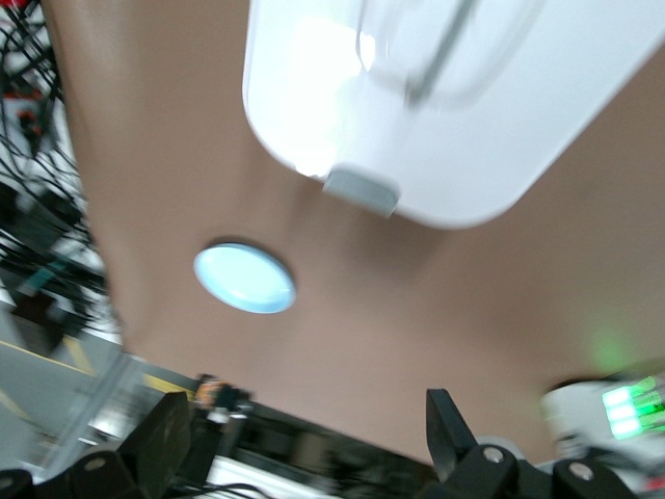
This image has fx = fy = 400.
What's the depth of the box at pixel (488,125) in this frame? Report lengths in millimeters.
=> Roughly 283 mm from the viewpoint.
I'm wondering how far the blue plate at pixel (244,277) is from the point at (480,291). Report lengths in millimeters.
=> I'd say 419 mm.
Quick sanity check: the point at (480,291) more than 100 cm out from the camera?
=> no
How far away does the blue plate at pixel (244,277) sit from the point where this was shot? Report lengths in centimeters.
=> Maybe 76 cm.
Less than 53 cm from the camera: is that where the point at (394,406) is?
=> no
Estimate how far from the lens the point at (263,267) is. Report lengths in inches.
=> Around 28 in.
